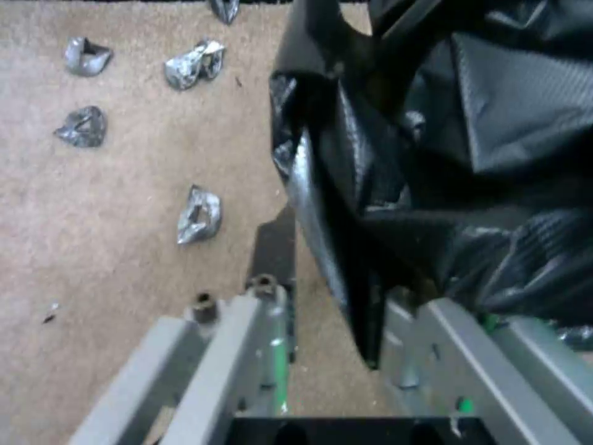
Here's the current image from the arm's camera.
**Guess how far the spot at <31, 191> is from the lens. Reply in plain English.**
It's about 367 mm away.

**Compute the depth of the spot at <98, 104> in camera coordinates. Reply in plain English.**
417 mm from the camera.

**Tell me whether the spot at <67, 418> is closer to the camera than the spot at <121, 52>.**
yep

**Please identify which of the spot at <25, 348> and the spot at <58, 21> is nearest the camera. Reply in plain English.**
Looks like the spot at <25, 348>.

**Along the viewing direction, how far away is the spot at <184, 51>? Reply in plain English.**
Somewhere near 455 mm.

**Q: distance between the spot at <98, 104> and the spot at <58, 21>? Reply in plain English.**
Roughly 157 mm in a straight line.

**What is the Euclidean distance between the spot at <121, 52> and the spot at <184, 51>? Reply in plain English.**
Somewhere around 94 mm.

